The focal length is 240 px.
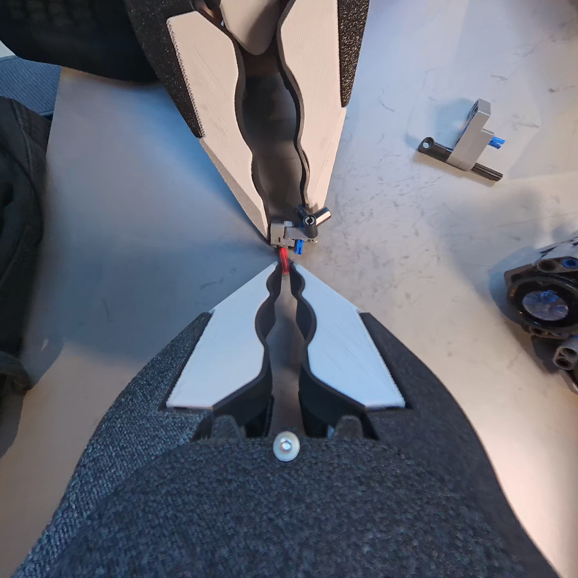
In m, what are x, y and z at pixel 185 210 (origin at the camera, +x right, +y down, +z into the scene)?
(-0.071, -0.054, 0.167)

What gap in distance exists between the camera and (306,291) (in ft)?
0.354

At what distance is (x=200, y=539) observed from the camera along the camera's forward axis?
4.0cm

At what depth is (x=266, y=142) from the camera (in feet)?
0.568

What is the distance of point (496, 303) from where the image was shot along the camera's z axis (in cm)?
14.4

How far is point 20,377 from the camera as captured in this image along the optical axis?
14.3 cm

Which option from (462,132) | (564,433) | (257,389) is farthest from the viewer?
(462,132)

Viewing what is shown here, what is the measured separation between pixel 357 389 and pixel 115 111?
0.252m

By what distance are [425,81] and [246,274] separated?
0.620 feet

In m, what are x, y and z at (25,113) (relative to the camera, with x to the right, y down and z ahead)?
(-0.184, -0.122, 0.169)

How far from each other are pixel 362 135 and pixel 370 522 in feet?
0.653

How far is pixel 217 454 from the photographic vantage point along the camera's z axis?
5.0 centimetres

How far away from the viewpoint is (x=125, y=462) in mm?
52

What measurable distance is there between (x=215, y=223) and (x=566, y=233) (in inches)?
8.70

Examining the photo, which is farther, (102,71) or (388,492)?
(102,71)

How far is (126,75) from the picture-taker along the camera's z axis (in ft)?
0.608
